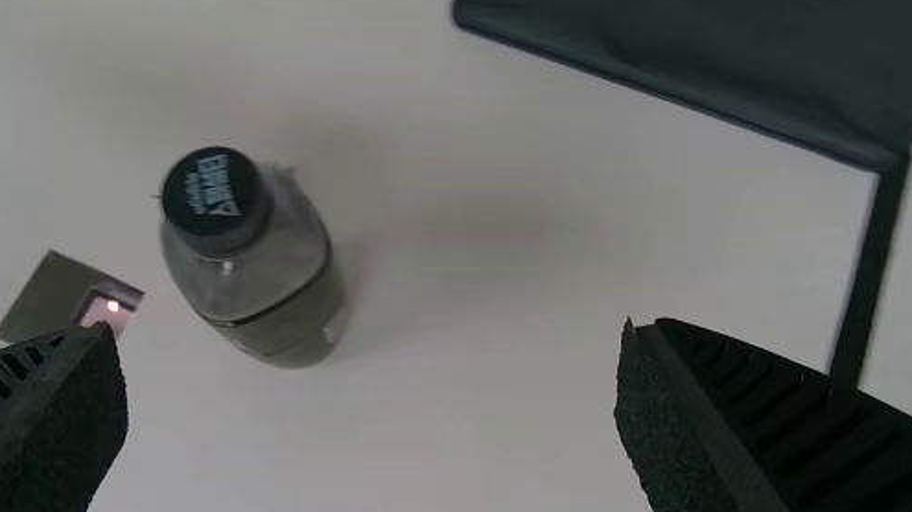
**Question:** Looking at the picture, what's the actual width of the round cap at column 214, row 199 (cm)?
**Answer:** 4.1 cm.

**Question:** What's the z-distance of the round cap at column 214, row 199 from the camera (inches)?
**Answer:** 10.4 in.

